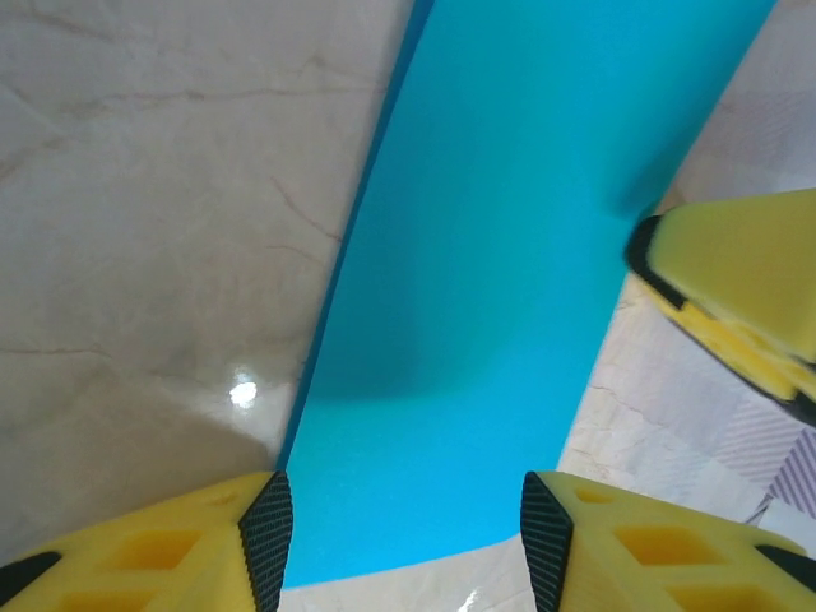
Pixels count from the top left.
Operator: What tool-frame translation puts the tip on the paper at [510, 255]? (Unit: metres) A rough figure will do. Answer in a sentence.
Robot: It needs 0.02 m to the right, 0.03 m up and 0.04 m forward.
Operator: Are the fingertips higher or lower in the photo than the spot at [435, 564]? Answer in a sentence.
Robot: In the photo, the fingertips appear higher than the spot at [435, 564].
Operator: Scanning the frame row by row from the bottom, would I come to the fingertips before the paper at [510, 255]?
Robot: Yes.
